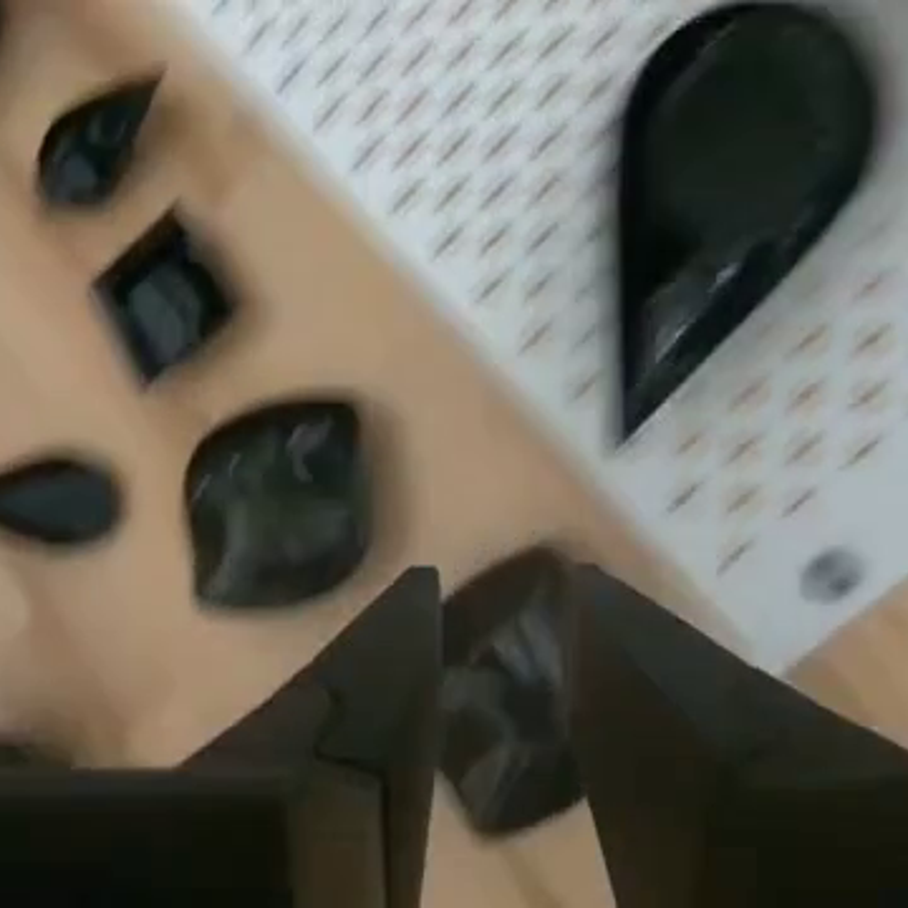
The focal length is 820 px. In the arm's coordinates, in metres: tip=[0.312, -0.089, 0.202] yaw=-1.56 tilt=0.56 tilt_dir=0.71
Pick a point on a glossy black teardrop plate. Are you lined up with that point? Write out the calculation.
Glossy black teardrop plate: pixel (750, 117)
Spot straight below the gripper: (671, 542)
Gap right in the picture ≈ 0.032 m
Gap up in the picture ≈ 0.090 m
Picture right, in the arm's axes = (cos(yaw), sin(yaw)) = (cos(-1.56), sin(-1.56)) = (0.011, -1.000)
Picture up, in the arm's axes = (-sin(yaw), cos(yaw)) = (1.000, 0.011)
Move = gap right * picture right + gap up * picture up = 0.032 * (0.011, -1.000) + 0.090 * (1.000, 0.011) = (0.090, -0.031) m
Target = tip + move = (0.312, -0.089) + (0.090, -0.031) = (0.402, -0.120) m
Distance to move = sqrt(0.090^2 + (-0.031)^2) = 0.095 m
Lined up (within 0.02 m)? 0.095 >= 0.02, so no
